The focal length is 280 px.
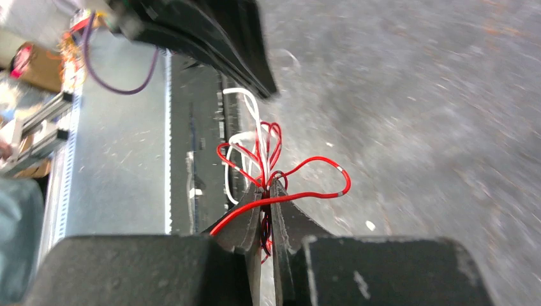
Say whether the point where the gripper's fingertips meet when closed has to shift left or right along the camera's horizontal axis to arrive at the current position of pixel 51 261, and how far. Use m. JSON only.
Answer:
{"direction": "left", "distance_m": 0.025}

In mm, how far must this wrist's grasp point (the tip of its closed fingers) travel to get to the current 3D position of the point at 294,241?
79

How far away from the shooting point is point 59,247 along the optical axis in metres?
0.03

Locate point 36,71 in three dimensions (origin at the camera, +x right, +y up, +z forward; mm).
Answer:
(-1942, 682, 2274)

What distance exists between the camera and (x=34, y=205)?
0.79 metres

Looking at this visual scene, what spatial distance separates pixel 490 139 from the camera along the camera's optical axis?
24.0 cm

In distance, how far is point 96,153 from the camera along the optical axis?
60.1cm

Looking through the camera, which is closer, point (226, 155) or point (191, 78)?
point (226, 155)

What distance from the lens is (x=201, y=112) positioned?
44.6cm

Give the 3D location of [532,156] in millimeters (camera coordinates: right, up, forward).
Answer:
(215, -2, 223)

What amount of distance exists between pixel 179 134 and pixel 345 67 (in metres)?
0.28

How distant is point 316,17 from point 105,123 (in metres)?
0.50

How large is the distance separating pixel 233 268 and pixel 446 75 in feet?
0.98

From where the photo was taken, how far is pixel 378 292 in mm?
30

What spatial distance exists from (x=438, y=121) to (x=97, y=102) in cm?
69.8

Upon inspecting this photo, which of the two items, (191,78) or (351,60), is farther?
(191,78)

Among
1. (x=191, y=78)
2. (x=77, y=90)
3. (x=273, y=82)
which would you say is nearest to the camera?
(x=273, y=82)

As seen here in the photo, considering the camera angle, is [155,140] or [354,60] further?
[155,140]

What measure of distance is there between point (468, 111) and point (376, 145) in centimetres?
8.7

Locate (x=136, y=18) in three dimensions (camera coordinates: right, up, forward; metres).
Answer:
(-0.082, 0.083, 0.168)

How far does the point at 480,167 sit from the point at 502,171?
1.5 cm

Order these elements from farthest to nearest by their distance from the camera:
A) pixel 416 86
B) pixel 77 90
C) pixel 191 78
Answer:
pixel 77 90 → pixel 191 78 → pixel 416 86

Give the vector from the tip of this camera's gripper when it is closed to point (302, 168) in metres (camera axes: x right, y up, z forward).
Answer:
(0.042, -0.001, 0.182)

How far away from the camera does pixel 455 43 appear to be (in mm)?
270

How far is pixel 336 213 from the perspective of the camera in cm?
29.9

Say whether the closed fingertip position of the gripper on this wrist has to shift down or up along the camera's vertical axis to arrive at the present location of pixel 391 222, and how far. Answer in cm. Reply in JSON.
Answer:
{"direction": "down", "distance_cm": 5.0}

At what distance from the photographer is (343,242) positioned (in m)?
0.03
